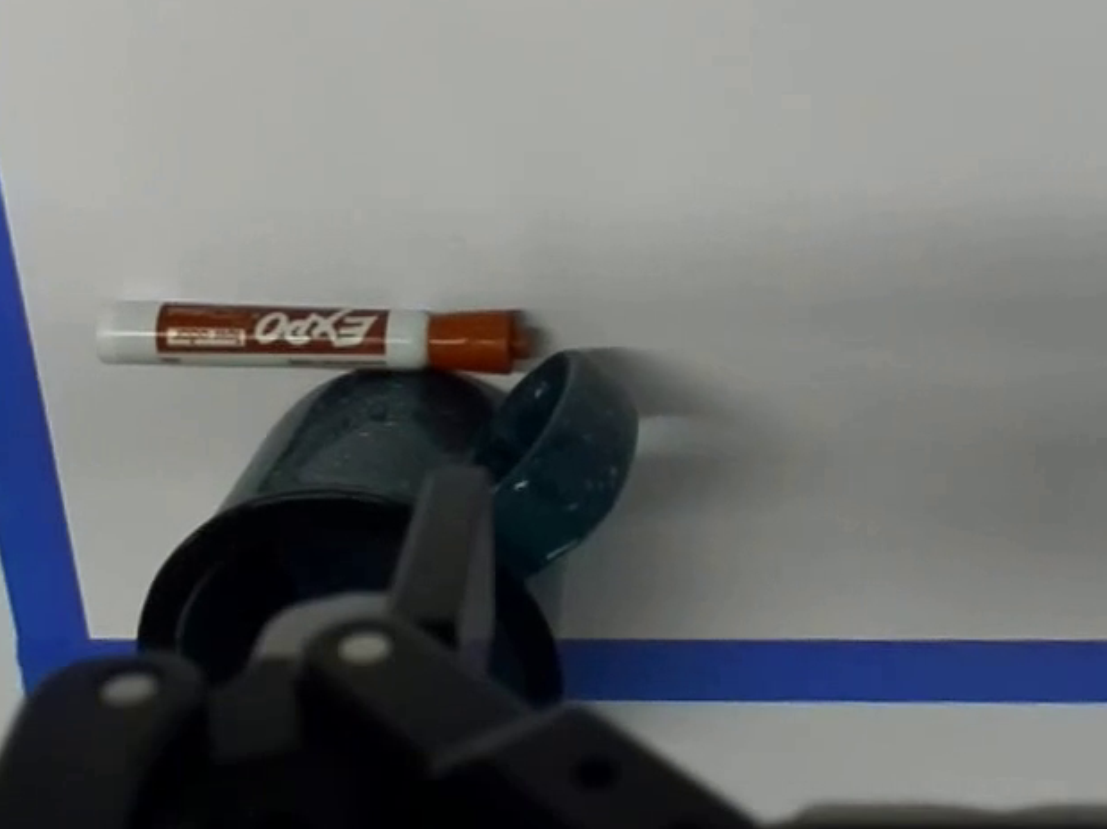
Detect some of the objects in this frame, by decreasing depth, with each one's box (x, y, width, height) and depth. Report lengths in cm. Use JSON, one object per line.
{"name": "orange Expo marker", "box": [97, 302, 436, 71], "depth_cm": 37.7}
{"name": "dark teal mug", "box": [138, 352, 499, 352], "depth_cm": 28.6}

